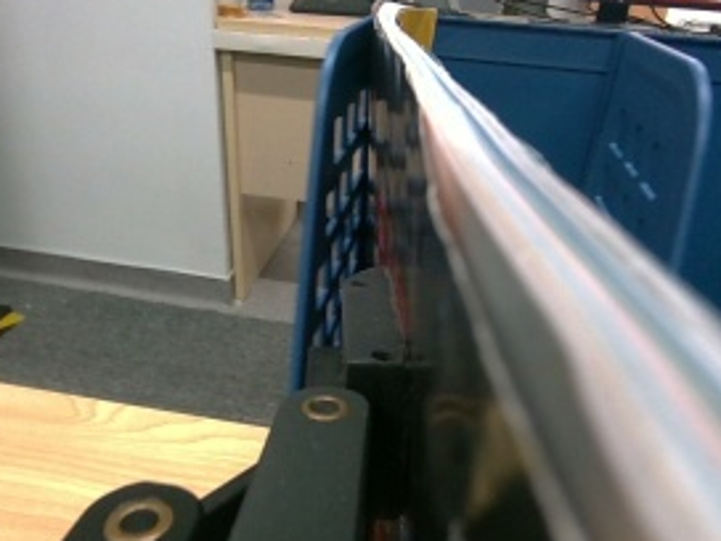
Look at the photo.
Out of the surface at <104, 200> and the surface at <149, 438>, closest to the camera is the surface at <149, 438>.
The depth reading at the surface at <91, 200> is 1.51 meters.
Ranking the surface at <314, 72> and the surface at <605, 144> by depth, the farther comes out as the surface at <314, 72>.
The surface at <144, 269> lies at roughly 1.57 meters from the camera.
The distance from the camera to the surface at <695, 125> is 0.13 meters.
